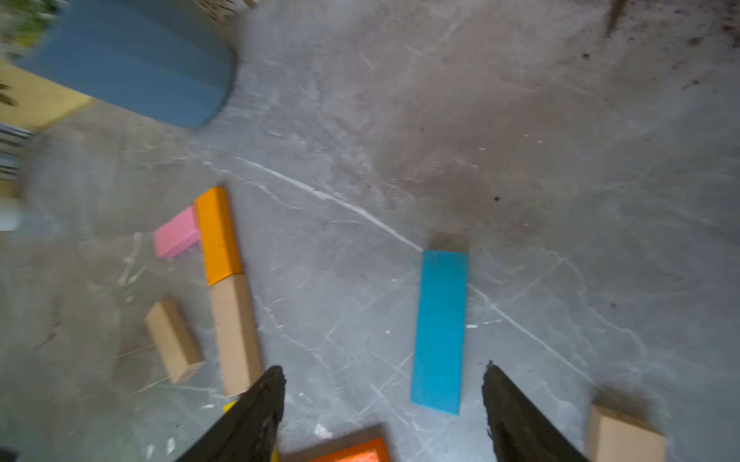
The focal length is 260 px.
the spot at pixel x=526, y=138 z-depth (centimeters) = 17.8
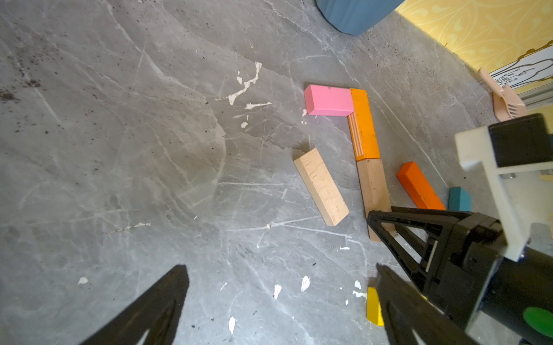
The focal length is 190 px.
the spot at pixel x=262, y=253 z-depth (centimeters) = 17.5
